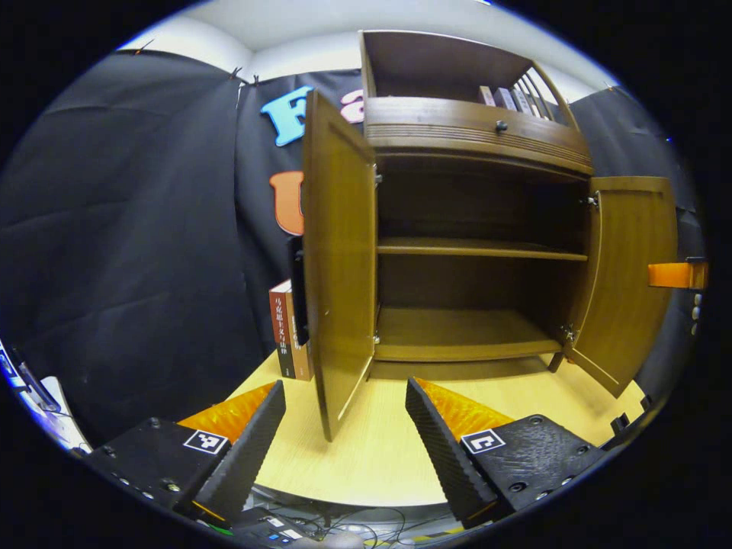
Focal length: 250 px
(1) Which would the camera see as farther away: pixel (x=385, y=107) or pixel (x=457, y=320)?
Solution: pixel (x=457, y=320)
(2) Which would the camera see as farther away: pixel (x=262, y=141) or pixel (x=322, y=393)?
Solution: pixel (x=262, y=141)
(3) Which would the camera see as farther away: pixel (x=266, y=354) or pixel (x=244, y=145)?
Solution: pixel (x=266, y=354)
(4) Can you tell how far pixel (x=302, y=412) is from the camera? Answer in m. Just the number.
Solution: 0.427
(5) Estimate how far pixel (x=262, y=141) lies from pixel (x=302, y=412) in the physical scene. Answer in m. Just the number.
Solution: 1.072
